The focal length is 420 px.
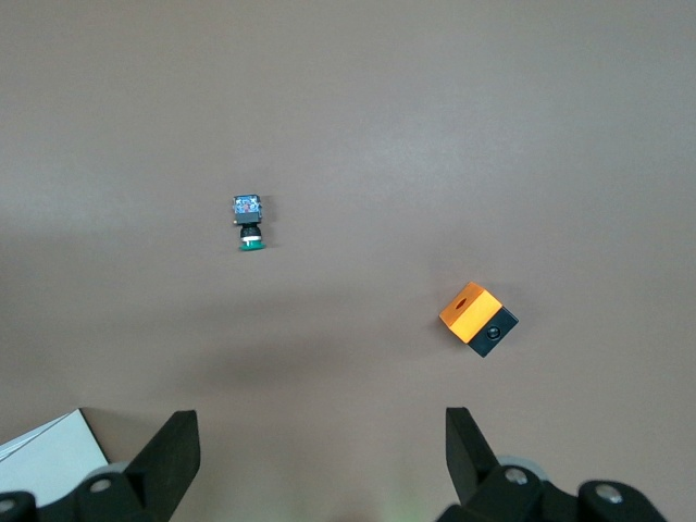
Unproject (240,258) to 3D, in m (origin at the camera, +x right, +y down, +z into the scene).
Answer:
(-0.166, -0.007, 0.640)

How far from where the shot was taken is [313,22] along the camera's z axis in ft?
1.96

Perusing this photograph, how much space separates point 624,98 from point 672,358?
40.2cm

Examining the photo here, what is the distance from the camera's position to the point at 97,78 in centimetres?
61.1

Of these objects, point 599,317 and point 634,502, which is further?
point 599,317

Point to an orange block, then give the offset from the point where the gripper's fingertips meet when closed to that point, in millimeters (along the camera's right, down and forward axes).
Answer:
(477,320), offset (183, 18, 403)

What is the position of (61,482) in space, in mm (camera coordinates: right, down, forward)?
(-403, 306, 581)

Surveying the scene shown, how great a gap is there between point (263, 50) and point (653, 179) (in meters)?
0.60

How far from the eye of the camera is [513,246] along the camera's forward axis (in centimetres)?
63.1

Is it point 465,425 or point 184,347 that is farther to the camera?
point 184,347

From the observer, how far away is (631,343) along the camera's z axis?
645mm

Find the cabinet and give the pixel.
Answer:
[48,446]

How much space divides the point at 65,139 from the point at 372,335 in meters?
0.55

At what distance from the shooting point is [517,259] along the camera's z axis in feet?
2.08

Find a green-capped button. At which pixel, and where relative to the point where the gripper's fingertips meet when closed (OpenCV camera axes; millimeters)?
(251, 224), offset (-132, -115, 448)

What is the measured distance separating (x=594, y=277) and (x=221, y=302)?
0.57 m

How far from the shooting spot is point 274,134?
617 millimetres

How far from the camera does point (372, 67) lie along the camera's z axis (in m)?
0.60

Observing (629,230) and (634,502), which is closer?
(634,502)

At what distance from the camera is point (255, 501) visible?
2.255 ft
